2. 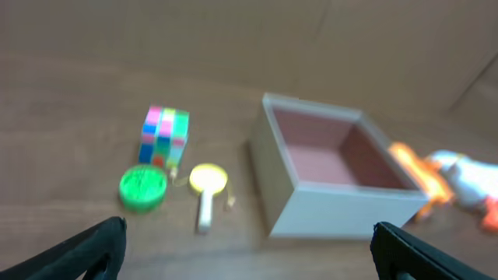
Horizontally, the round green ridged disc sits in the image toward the left.
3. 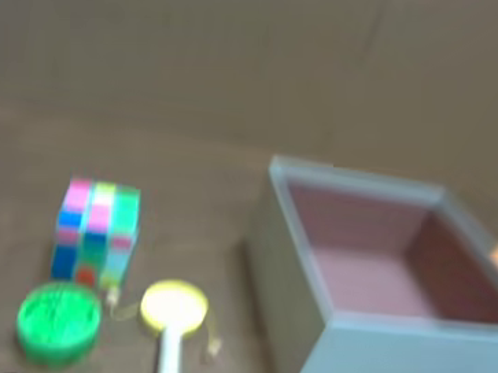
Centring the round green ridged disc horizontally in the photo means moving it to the right.
